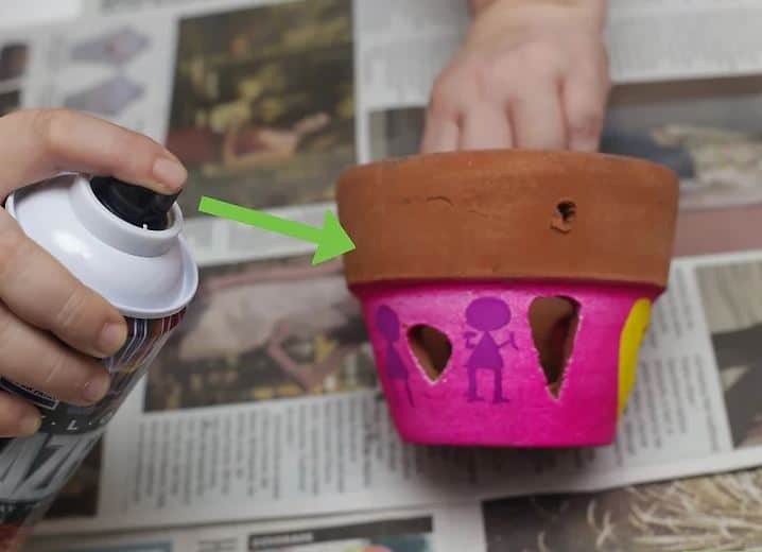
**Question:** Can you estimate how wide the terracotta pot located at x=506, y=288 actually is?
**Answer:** 0.105 meters

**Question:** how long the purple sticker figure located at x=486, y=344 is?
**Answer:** 0.035 meters

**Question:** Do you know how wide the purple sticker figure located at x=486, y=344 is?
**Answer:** 0.018 meters

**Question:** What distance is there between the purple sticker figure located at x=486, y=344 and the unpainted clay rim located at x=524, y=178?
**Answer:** 0.059 meters

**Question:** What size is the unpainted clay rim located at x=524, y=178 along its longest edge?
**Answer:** 0.113 meters

